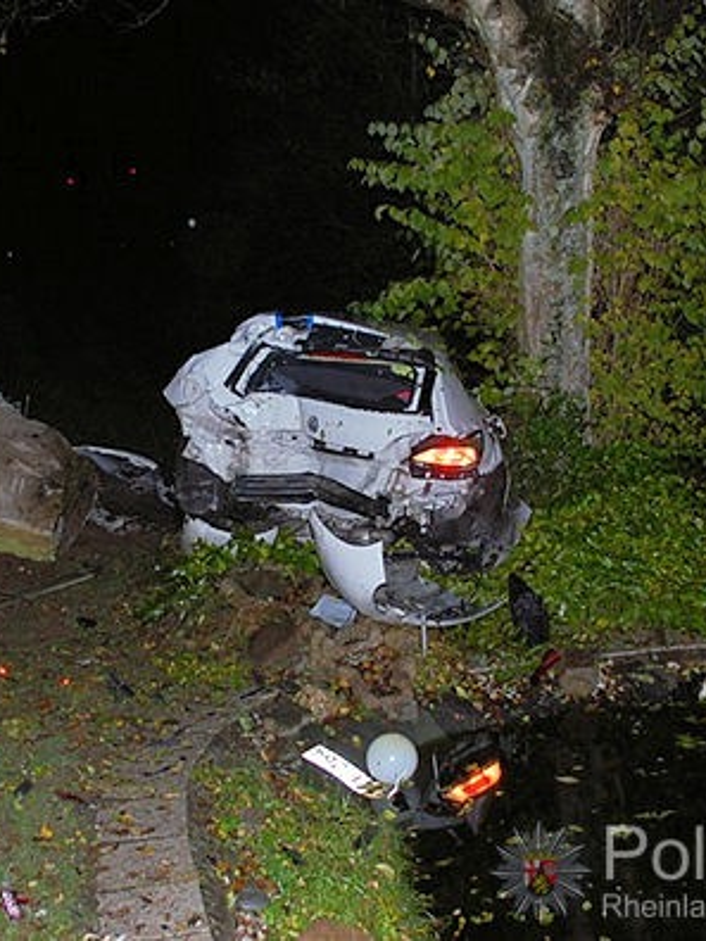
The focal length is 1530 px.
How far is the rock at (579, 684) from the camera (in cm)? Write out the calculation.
Endpoints: (558, 682), (599, 682)
Actual size ≈ 22.0 cm
Size in pixels = 599 - 558 = 41 px
Depth = focal length * actual size / size in pixels = 1530 * 22.0 / 41 = 821.0 cm
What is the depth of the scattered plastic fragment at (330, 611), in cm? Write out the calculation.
Endpoints: (316, 601), (354, 620)
Actual size ≈ 24.0 cm
Size in pixels = sqrt((354 - 316)^2 + (620 - 601)^2) = 42 px
Depth = focal length * actual size / size in pixels = 1530 * 24.0 / 42 = 874.3 cm
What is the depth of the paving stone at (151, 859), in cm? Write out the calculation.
Endpoints: (97, 868), (191, 856)
Actual size ≈ 37.8 cm
Size in pixels = sqrt((191 - 97)^2 + (868 - 856)^2) = 95 px
Depth = focal length * actual size / size in pixels = 1530 * 37.8 / 95 = 608.8 cm
